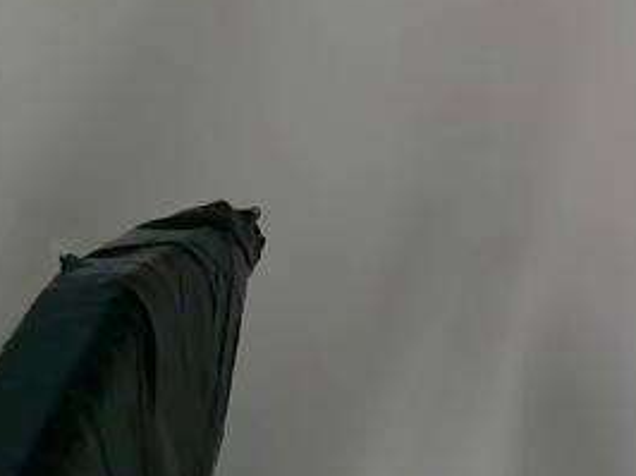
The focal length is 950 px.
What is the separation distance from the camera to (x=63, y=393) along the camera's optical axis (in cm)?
6.5

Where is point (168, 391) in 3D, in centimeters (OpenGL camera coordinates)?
(-1.2, -1.2, -7.9)

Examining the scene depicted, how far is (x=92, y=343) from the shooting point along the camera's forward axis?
70mm

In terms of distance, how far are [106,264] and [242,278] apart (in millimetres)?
24

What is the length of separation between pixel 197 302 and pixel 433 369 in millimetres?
109

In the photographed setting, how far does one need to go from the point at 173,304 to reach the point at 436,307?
4.78 inches

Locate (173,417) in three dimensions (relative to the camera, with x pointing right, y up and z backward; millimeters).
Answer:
(-11, -14, -80)

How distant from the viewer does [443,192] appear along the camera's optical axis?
21.1 cm

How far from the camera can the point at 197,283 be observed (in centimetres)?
8.8

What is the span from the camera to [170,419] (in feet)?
0.261

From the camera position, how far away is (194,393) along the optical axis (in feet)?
0.283

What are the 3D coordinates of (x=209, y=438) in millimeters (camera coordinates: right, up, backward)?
(-10, -18, -91)

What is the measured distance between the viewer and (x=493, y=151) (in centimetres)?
21.6

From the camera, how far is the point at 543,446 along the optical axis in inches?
7.06

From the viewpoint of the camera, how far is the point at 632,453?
17.6cm
